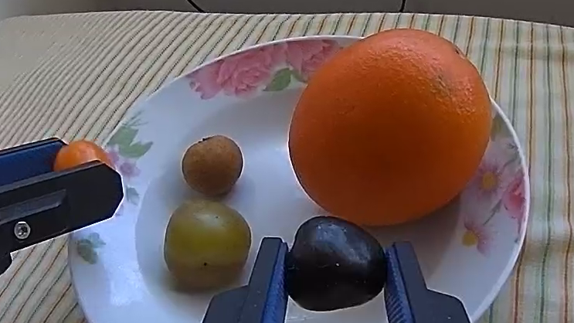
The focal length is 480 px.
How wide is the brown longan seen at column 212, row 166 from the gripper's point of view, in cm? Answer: About 2.5 cm
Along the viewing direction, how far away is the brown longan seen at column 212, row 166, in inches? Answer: About 7.5 in
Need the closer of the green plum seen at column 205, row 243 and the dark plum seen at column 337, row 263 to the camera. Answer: The dark plum
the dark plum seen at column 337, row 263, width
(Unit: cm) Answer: About 2.4 cm
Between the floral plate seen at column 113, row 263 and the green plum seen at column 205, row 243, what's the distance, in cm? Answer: About 4.0 cm
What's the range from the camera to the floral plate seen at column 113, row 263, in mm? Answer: About 159 mm
